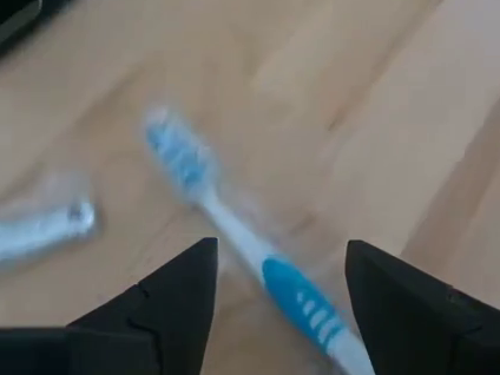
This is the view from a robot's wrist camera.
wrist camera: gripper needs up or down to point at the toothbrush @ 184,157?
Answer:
Up
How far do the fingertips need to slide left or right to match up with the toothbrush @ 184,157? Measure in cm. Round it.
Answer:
Left 4 cm
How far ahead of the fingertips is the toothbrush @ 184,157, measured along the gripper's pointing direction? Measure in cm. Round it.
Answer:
5 cm
